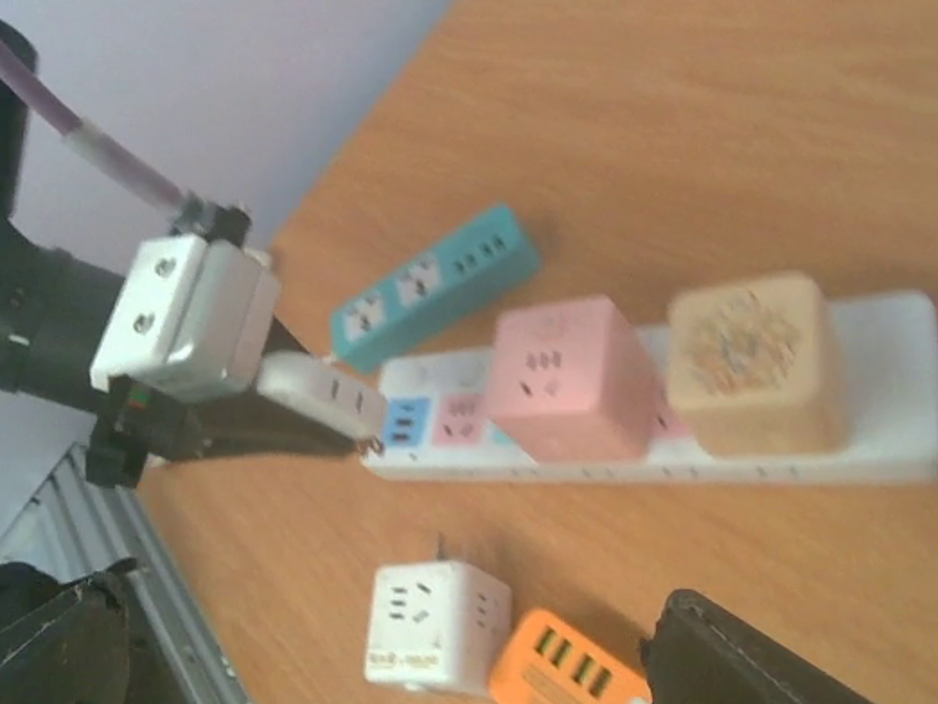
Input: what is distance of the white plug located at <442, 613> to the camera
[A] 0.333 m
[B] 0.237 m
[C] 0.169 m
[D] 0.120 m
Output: [A] 0.333 m
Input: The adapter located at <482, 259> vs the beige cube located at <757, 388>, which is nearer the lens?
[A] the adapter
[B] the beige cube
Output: [B] the beige cube
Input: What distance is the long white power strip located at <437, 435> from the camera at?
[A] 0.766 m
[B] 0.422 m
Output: [B] 0.422 m
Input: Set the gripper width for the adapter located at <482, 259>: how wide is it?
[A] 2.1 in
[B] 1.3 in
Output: [A] 2.1 in
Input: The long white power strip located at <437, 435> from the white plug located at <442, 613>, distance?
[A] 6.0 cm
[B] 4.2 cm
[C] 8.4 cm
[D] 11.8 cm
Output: [D] 11.8 cm
